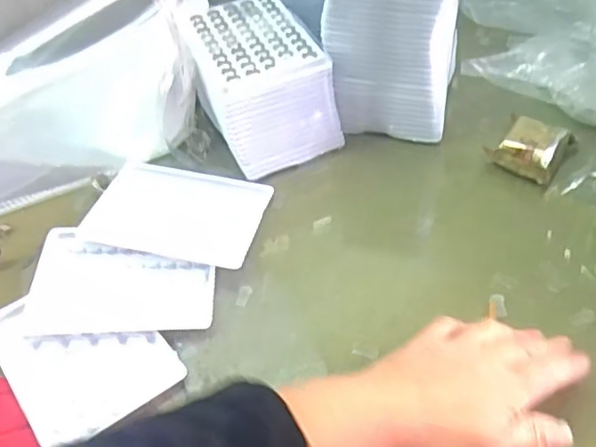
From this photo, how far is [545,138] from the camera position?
1.572 ft

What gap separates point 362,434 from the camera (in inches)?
10.49

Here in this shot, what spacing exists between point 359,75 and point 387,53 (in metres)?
0.031

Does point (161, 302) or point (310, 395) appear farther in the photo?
point (161, 302)

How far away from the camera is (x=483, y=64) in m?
0.517

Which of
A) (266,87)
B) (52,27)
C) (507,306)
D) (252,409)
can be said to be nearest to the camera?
(252,409)

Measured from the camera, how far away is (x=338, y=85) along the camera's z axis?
50.5cm

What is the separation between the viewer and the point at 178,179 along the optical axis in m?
0.490

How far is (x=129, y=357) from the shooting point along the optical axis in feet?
1.336

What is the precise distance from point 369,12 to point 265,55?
0.286 ft

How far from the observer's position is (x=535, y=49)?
21.98 inches

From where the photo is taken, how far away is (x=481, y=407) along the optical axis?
0.298m

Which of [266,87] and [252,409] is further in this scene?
[266,87]

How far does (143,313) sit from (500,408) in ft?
0.805

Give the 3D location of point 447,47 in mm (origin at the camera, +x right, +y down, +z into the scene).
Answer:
(120, -142, 482)

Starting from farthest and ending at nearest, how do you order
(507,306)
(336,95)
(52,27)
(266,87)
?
(52,27) > (336,95) > (266,87) > (507,306)

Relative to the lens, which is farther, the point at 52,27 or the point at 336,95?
the point at 52,27

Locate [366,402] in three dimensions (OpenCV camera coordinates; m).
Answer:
(0.032, 0.082, 0.274)

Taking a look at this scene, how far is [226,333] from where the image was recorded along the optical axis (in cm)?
41.4

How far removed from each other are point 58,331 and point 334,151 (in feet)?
0.875

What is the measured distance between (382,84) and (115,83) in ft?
0.935

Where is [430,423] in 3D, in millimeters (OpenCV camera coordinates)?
(63, 95, 282)

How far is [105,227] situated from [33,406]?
0.144 m
